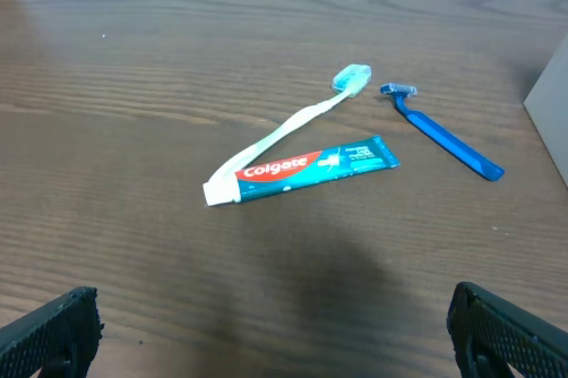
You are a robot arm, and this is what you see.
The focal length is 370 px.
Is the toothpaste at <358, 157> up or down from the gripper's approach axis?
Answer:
down
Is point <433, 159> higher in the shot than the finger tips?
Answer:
yes
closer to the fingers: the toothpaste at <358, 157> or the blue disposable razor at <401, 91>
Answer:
the toothpaste
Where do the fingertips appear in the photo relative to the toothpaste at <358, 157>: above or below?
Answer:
below
